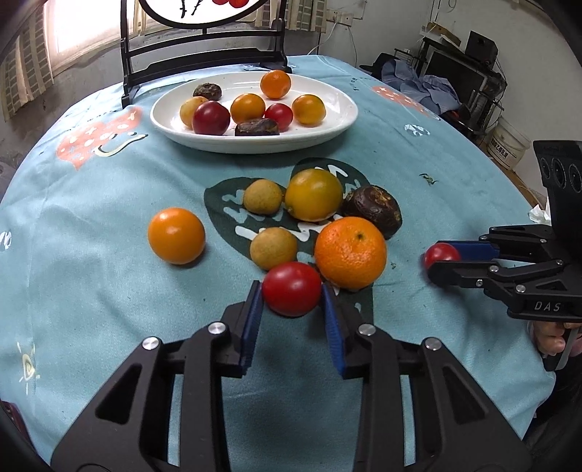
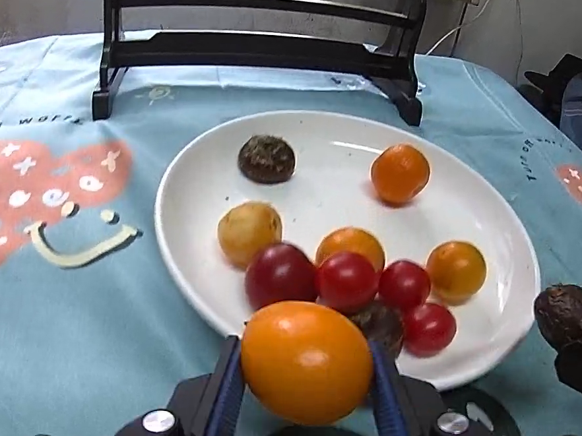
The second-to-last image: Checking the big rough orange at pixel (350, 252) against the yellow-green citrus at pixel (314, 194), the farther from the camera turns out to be the yellow-green citrus.
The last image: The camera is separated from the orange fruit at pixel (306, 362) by 10.0 cm.
